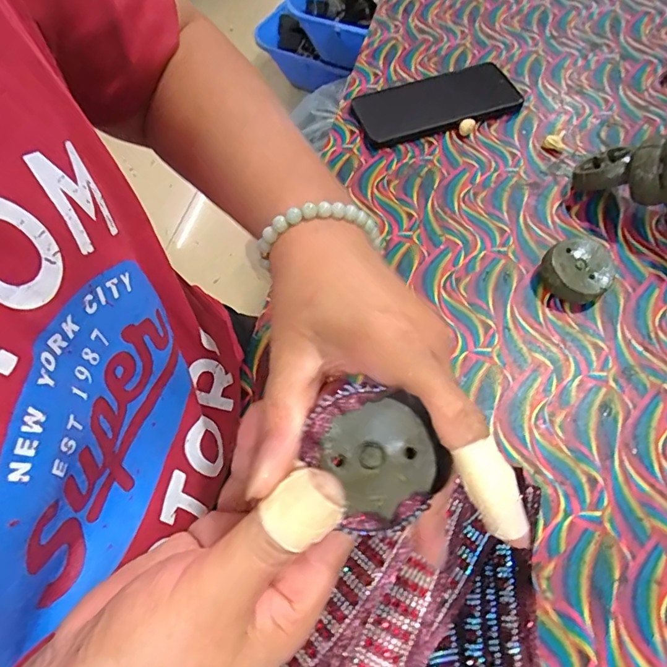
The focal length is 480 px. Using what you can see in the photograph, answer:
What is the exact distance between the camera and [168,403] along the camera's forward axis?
0.878 ft

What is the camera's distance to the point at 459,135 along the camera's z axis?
0.48 meters

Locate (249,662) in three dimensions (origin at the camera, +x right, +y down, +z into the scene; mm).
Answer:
(-29, 112, 164)

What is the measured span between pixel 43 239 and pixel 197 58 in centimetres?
17.3

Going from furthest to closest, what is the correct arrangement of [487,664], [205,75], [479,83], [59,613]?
[479,83]
[205,75]
[487,664]
[59,613]

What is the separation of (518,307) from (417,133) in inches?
8.57

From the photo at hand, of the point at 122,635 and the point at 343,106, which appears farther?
the point at 343,106

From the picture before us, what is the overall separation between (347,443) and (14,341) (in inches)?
5.05

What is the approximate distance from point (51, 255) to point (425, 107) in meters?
0.42

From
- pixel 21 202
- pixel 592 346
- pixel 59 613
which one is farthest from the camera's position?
pixel 592 346

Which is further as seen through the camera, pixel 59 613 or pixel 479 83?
pixel 479 83

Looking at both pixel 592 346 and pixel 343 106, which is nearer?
pixel 592 346

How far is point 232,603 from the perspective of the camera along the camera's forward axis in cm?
16.0

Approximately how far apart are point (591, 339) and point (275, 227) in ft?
0.87

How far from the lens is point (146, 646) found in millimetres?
151

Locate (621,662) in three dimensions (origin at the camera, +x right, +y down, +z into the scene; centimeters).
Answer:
(15.9, 18.2, 26.6)

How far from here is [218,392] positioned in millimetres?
310

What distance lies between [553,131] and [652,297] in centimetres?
20.3

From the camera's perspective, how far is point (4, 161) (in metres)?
0.18

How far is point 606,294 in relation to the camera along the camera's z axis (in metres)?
0.38

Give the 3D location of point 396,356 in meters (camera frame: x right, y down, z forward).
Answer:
(0.024, 0.009, 0.182)

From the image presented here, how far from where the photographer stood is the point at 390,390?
181mm

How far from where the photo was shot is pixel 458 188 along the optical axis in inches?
17.67
